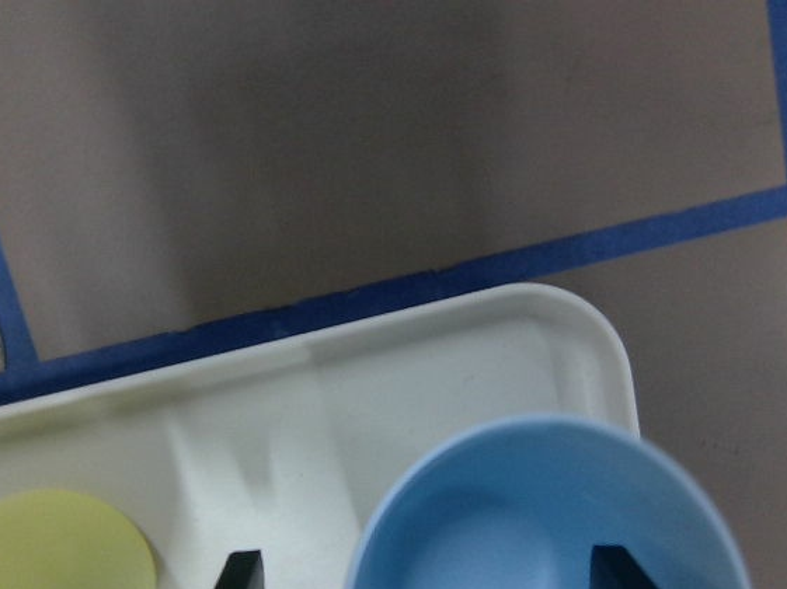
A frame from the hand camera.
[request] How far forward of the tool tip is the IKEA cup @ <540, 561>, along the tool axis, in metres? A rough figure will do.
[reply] Approx. 0.03 m
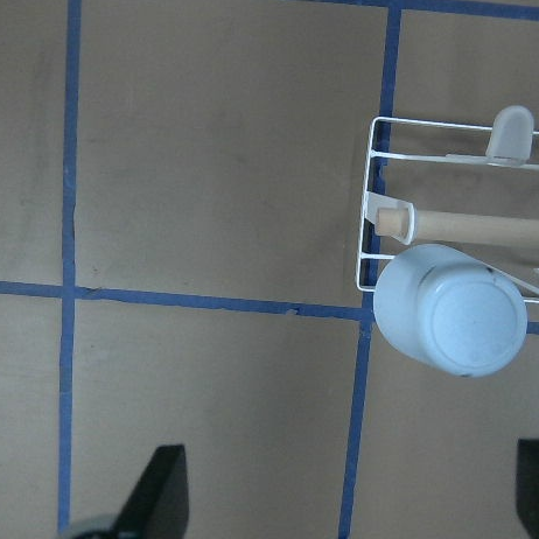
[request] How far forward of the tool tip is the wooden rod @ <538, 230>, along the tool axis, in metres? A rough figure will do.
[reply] Approx. 0.10 m
